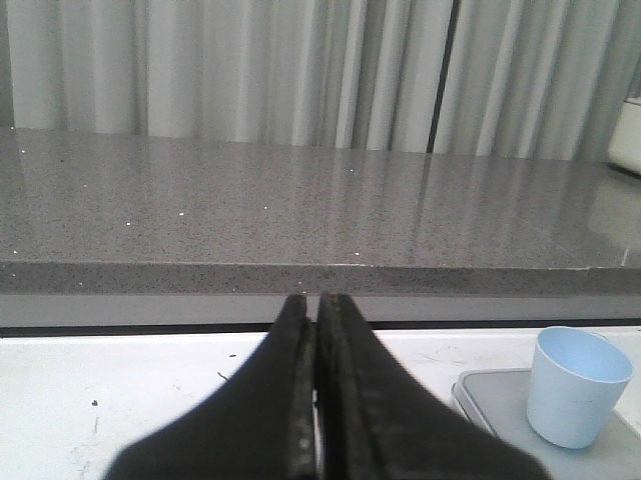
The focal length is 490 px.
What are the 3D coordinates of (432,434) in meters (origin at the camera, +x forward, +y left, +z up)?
(0.065, -0.015, -0.029)

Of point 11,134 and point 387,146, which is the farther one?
point 387,146

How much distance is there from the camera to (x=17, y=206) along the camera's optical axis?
67.8cm

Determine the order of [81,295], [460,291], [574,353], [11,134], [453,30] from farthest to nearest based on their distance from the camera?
1. [453,30]
2. [11,134]
3. [460,291]
4. [81,295]
5. [574,353]

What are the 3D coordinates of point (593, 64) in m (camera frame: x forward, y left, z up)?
(1.245, -0.684, 0.386)

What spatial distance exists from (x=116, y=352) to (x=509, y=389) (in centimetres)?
42.3

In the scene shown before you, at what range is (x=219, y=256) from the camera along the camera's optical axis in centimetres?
59.0

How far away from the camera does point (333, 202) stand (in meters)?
0.816

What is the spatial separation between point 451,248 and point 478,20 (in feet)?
2.402

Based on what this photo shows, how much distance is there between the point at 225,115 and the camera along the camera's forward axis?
116.2 cm

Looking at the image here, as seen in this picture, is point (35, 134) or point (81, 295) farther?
point (35, 134)

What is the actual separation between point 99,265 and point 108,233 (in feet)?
0.274

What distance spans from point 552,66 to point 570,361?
38.82 inches

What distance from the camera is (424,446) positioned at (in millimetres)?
62

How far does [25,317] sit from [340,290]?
0.366 metres

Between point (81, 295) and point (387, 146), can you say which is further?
point (387, 146)

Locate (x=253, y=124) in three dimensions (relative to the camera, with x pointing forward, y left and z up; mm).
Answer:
(1175, 161, 223)

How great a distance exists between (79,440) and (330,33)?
3.156 ft

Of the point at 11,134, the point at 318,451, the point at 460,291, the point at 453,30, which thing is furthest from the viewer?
the point at 453,30

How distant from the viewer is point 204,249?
0.607 meters

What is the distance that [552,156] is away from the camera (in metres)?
1.346

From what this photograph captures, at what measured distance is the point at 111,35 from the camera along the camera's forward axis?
3.485ft

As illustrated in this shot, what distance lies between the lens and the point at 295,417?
2.72 inches
